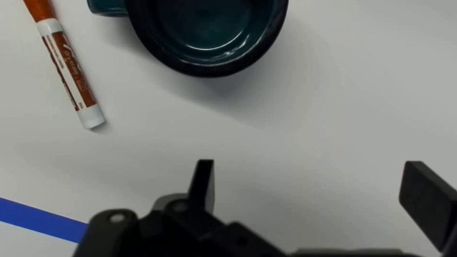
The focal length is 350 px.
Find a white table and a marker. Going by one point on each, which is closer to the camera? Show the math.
White table: at (362, 103), depth ≈ 34.0 cm
Marker: at (69, 65), depth ≈ 28.6 cm
Depths: 28.6 < 34.0
Closer: marker
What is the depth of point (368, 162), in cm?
35.9
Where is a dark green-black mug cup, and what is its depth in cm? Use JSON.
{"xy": [205, 17], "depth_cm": 28.4}
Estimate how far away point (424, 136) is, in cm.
35.9
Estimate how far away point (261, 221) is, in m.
0.363
